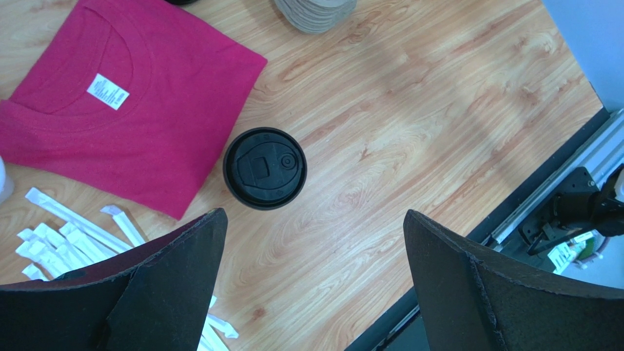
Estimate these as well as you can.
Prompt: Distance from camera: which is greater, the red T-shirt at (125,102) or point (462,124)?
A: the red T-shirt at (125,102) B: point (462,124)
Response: B

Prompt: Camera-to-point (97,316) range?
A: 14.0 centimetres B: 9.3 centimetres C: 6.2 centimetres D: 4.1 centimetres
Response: C

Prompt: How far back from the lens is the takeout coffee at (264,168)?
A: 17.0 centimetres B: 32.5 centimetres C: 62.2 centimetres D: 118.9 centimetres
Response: B

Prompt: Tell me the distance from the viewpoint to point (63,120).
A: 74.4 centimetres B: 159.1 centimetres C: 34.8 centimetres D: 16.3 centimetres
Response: C

